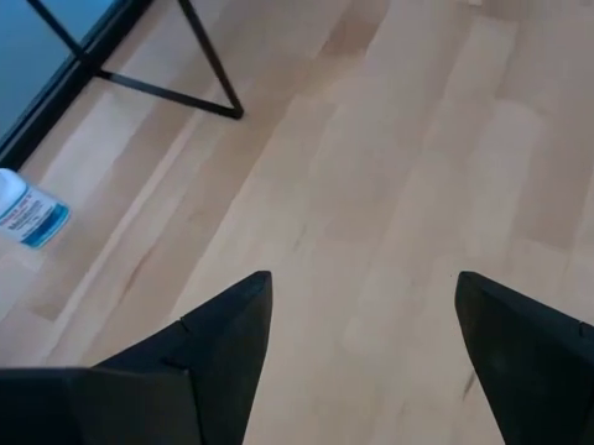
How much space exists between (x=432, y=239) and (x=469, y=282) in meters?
0.241

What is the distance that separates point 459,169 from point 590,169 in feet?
0.356

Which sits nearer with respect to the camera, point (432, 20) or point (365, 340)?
point (365, 340)

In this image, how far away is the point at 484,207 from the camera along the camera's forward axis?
0.327m

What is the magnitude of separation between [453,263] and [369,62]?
229mm

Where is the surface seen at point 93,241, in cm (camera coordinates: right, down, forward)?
(-19.0, 1.8, 38.9)

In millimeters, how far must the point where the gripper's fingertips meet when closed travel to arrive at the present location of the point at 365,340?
210

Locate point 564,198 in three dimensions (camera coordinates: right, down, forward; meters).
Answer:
(0.223, -0.020, 0.316)

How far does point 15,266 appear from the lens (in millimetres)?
394

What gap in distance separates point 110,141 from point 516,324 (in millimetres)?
445

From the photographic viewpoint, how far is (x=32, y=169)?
0.439m

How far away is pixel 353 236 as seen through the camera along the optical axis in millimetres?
339

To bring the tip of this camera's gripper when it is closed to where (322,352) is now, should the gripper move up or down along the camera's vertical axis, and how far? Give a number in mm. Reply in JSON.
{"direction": "down", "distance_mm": 80}

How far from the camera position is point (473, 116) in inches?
14.30

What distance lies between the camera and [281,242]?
35.0cm

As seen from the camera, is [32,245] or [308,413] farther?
[32,245]

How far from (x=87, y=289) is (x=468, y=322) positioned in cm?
35.9

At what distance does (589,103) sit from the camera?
0.346 metres

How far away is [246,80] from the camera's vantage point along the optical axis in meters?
0.434

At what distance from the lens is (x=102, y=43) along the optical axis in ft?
1.573

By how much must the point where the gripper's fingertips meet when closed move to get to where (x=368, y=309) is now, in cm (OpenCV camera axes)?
(3.8, 4.9, 20.4)

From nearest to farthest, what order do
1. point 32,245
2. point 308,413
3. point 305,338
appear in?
point 308,413 → point 305,338 → point 32,245

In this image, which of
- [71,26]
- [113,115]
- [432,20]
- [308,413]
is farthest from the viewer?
[71,26]

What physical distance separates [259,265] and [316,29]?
0.277 meters

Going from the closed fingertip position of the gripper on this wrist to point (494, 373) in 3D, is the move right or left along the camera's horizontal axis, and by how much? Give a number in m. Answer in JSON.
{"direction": "right", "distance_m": 0.024}

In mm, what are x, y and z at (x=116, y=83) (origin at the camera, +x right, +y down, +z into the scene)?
(-204, -158, 470)
